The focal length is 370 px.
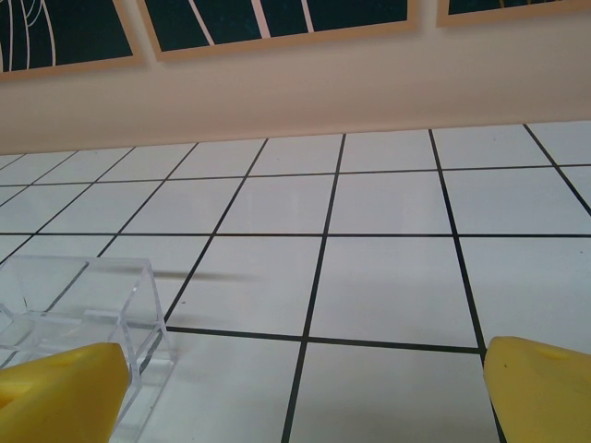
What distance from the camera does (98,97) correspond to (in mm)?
528

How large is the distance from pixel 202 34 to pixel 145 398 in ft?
1.364

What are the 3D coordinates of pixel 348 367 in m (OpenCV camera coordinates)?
(0.030, 0.079, 0.202)

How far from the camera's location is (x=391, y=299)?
235mm

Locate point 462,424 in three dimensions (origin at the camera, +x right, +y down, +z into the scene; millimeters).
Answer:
(78, 93, 169)

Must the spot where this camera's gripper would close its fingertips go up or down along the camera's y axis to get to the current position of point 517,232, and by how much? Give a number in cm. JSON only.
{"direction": "up", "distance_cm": 2.9}

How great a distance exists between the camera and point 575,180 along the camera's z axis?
1.005 feet

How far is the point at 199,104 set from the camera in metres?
0.500

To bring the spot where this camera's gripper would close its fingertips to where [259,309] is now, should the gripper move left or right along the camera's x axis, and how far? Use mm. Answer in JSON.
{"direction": "left", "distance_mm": 26}

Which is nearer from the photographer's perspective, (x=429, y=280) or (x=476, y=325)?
(x=476, y=325)

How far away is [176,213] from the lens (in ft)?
1.189

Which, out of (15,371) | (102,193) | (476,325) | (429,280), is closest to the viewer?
(15,371)

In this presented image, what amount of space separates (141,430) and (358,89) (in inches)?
15.95

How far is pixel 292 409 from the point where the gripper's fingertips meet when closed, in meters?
0.115

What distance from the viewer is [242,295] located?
0.856 ft

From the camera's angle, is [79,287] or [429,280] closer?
[429,280]

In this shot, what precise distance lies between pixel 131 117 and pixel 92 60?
0.087 m

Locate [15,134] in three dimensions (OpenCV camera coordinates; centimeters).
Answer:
(-46.4, -15.1, 59.8)

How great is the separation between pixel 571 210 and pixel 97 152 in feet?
1.855

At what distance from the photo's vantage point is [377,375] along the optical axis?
19.5 centimetres

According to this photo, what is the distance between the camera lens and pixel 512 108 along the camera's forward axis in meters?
0.416

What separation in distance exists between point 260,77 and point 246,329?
1.123 feet

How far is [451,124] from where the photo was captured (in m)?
0.439

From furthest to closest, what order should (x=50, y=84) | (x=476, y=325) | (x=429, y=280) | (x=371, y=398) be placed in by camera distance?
1. (x=50, y=84)
2. (x=429, y=280)
3. (x=476, y=325)
4. (x=371, y=398)

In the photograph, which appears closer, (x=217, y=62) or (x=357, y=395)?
(x=357, y=395)

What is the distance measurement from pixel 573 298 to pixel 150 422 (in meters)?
0.253

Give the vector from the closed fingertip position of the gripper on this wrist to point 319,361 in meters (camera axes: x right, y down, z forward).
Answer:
(0.012, 0.044, 0.116)
